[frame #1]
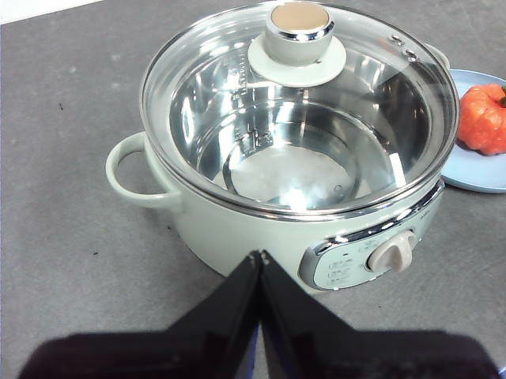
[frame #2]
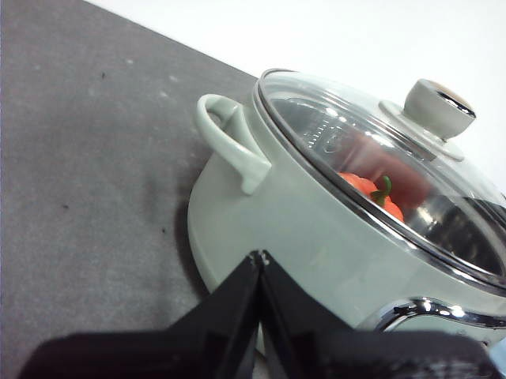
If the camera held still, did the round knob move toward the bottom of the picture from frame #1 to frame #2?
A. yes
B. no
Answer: B
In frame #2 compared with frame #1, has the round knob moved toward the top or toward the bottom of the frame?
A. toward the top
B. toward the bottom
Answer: A
